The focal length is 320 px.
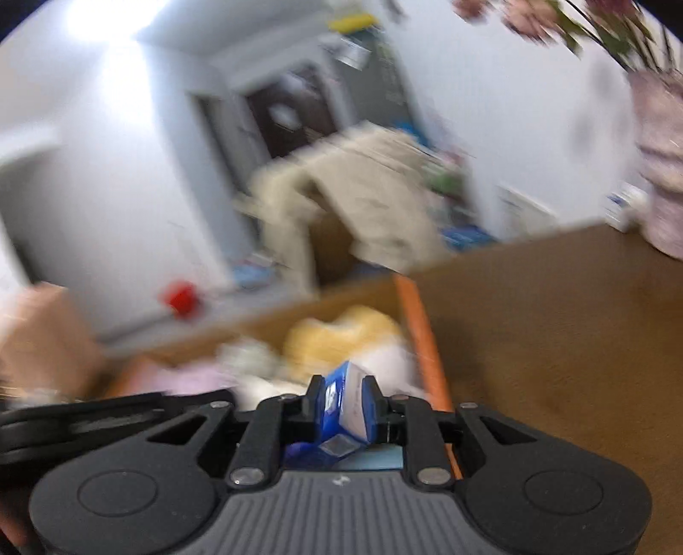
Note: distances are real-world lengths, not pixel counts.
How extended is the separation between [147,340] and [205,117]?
2.420 metres

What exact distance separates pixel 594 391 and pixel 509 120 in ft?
3.145

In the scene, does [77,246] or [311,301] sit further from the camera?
[77,246]

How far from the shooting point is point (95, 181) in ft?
7.037

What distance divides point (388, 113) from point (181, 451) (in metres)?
2.826

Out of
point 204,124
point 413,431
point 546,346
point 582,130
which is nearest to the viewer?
point 413,431

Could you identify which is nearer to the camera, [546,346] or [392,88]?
[546,346]

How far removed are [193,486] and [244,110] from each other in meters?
4.781

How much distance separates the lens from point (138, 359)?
0.535 m

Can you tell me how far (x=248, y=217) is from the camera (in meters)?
3.398

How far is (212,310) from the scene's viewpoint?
2655 millimetres

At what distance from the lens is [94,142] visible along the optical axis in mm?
1939

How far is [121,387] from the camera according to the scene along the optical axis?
18.15 inches

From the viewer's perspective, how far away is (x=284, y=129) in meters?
3.859

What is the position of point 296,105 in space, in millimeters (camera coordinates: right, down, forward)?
(-644, -2769, 3662)

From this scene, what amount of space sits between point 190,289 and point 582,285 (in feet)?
9.593

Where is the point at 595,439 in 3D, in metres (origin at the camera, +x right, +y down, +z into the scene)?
(0.173, 0.091, 0.152)

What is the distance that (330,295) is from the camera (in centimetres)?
30.5

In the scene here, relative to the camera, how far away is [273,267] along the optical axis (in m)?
2.825

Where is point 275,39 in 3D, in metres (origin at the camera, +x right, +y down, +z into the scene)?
(-0.906, -3.594, 3.033)

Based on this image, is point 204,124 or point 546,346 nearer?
point 546,346

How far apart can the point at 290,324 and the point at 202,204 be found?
8.658ft

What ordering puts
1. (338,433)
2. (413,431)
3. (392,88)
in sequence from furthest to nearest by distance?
(392,88) > (338,433) > (413,431)
